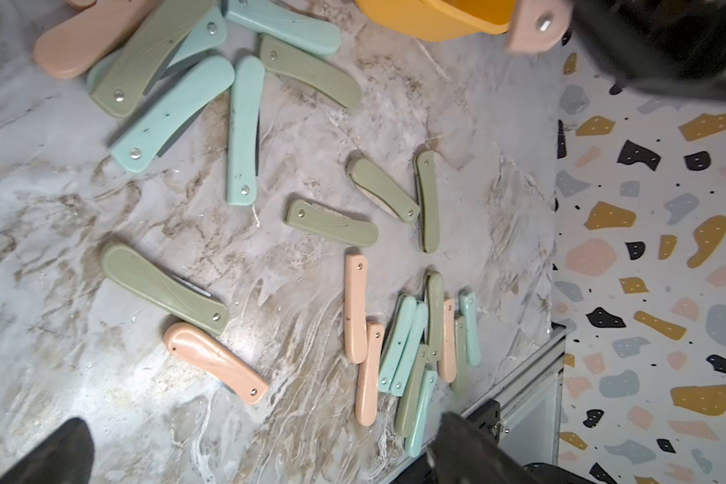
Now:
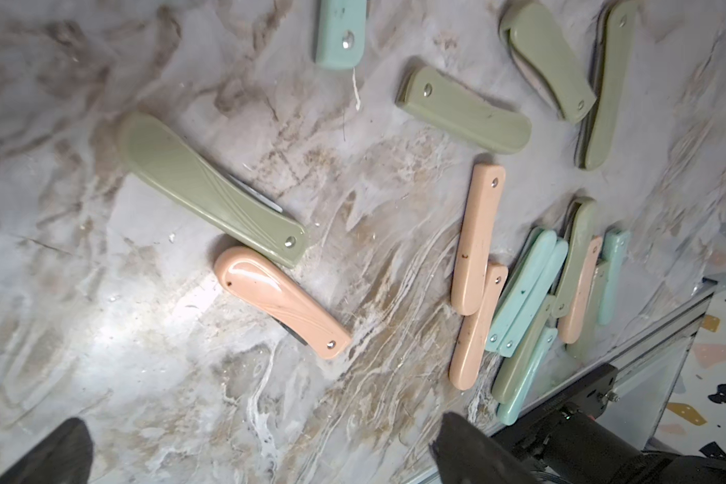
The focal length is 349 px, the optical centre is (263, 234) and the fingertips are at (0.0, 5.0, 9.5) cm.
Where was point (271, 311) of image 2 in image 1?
[206, 368]
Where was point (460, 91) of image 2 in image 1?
[323, 212]
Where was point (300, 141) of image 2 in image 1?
[220, 249]
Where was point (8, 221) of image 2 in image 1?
[22, 315]
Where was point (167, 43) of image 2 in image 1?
[133, 200]
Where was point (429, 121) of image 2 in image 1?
[307, 230]
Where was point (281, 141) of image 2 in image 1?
[208, 250]
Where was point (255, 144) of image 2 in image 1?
[190, 253]
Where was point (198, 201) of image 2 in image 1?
[151, 293]
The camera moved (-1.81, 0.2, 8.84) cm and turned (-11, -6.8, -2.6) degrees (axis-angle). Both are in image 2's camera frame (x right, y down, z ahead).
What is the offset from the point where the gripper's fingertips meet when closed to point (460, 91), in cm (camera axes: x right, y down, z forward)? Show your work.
In image 1: (323, 212)
Lens distortion: small
With the camera's turn undone = (323, 212) rotated by (11, 6.8, 2.6) degrees = (372, 145)
Disparity in x = 372 - 460 = -88 px
Pixels from centre = 372 - 263 = 109 px
Depth = (focal length × move right - pixels from centre × move ahead) / disparity = (349 × (-1.81) - 109 × 8.84) / (-88) = (-631.69 - 963.56) / (-88) = -1595.25 / (-88) = 18.1 cm
Right of the camera ≈ 10.2 cm
Down from the camera ≈ -7.0 cm
Offset = (right, down, depth) - fingertips = (10.2, -7.0, 18.1) - (0.0, 5.0, 9.5) = (10.2, -12.0, 8.6) cm
Between the fingers? no
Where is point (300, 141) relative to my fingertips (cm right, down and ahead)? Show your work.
In image 1: (220, 249)
Lens distortion: small, but non-square pixels can throw off triangulation
Depth by eye ≈ 16.8 cm
Right of the camera ≈ 1.8 cm
Down from the camera ≈ -4.2 cm
Offset = (right, down, depth) - fingertips = (1.8, -4.2, 16.8) - (0.0, 5.0, 9.5) = (1.8, -9.2, 7.3) cm
Between the fingers? no
